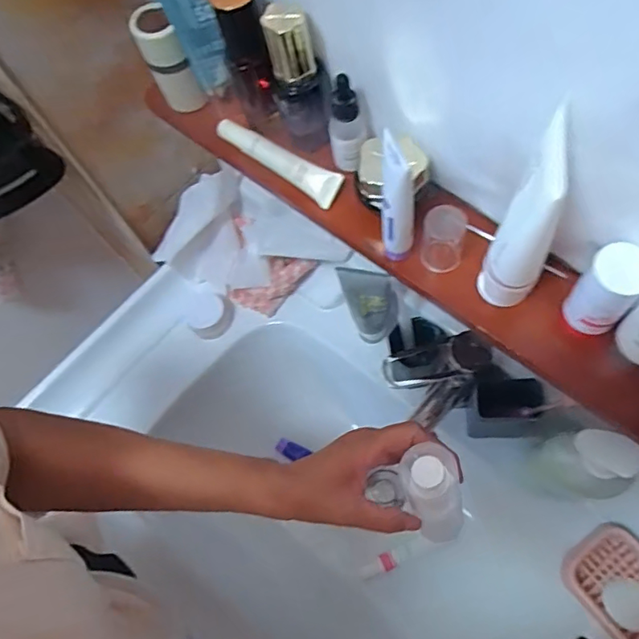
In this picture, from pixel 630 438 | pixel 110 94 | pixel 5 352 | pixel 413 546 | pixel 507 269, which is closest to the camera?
pixel 507 269

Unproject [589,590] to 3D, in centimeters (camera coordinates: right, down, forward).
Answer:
(28.9, 28.9, 52.5)

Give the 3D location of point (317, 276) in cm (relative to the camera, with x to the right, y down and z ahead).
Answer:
(0.2, -5.5, 70.7)

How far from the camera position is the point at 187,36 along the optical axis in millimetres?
427

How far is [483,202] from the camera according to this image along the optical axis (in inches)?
16.10

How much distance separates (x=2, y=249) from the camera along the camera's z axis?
0.771 metres

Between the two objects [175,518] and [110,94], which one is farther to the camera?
[175,518]

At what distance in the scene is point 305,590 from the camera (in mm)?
680

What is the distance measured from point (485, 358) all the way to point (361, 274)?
153mm

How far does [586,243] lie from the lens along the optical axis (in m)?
0.347

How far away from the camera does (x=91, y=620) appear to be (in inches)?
12.65

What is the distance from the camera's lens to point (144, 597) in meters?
0.494

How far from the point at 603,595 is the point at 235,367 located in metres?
0.510

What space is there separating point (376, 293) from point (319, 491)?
0.263 m

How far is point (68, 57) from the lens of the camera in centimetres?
55.5

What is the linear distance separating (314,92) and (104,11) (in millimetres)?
261

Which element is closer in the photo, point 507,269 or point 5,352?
point 507,269

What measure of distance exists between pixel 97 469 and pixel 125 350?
0.322 metres

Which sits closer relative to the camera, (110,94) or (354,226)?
(354,226)

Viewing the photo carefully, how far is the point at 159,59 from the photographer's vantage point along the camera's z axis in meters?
0.450

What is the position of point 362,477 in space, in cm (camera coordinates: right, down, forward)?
(3.3, 11.5, 37.9)

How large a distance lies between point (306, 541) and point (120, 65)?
1.966 feet

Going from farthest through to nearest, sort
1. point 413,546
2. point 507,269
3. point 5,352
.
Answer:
point 5,352, point 413,546, point 507,269
